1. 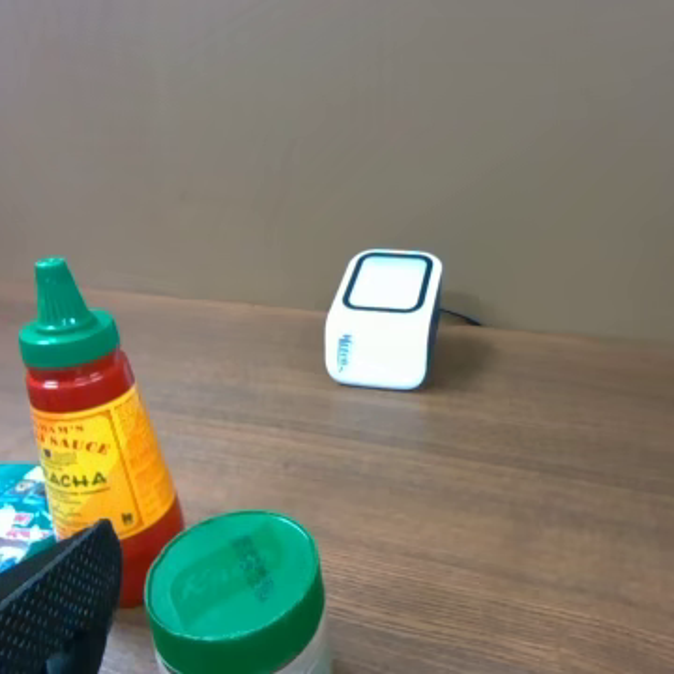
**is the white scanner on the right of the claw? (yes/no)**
No

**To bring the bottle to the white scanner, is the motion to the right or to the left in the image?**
Right

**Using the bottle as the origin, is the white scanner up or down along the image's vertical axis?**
Up

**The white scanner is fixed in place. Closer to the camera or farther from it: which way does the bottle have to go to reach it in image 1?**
Farther

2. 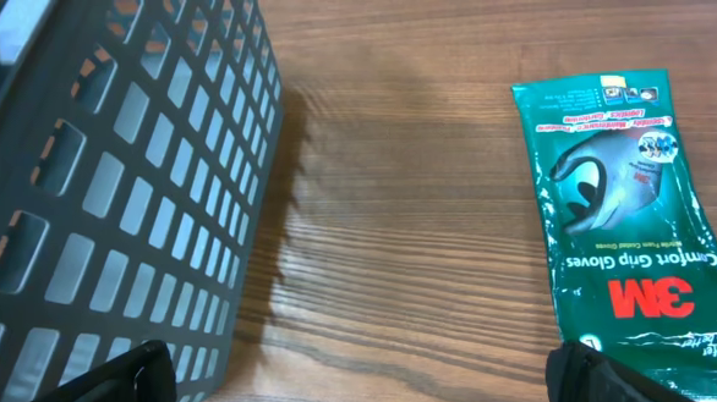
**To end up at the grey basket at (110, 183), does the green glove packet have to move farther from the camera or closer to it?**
Closer

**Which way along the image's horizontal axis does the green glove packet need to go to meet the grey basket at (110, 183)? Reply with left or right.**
Left

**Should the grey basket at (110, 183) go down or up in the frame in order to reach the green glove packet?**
Down

